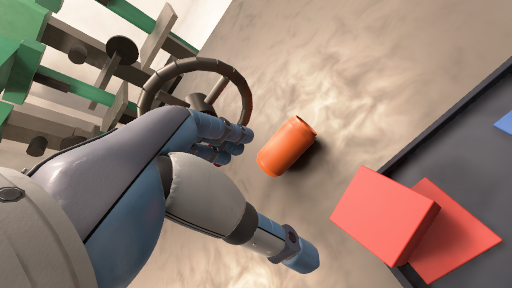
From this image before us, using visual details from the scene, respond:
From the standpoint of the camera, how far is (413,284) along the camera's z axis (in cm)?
24.7

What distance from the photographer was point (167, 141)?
8.7 centimetres

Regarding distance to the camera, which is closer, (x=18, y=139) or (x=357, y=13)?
(x=357, y=13)

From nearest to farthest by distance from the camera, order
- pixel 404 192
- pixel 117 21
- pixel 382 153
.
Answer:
pixel 404 192 < pixel 382 153 < pixel 117 21

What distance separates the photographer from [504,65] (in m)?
0.246

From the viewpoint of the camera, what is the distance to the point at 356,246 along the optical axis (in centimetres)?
33.2

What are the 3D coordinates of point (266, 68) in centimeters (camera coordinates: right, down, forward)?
(2.9, -21.0, 61.9)

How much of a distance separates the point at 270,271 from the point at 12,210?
17.65 inches

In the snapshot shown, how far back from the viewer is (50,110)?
4131 millimetres

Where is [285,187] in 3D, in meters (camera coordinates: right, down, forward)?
(0.060, 0.088, 0.453)

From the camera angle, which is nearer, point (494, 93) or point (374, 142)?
point (494, 93)

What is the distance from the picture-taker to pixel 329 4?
525 mm

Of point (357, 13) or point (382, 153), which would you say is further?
point (357, 13)

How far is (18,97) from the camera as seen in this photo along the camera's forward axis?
84.20 inches

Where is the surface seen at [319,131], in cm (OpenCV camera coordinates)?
(12.5, -2.5, 43.8)

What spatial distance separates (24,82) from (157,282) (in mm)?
2545

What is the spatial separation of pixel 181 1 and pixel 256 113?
4.716 m

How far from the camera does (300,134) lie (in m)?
0.398

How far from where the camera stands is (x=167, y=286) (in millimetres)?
628

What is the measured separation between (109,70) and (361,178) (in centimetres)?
327.8

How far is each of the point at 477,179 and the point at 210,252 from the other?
520 mm

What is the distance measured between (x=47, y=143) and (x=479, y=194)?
4456 millimetres

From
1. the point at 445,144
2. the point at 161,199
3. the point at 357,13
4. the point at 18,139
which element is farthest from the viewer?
the point at 18,139
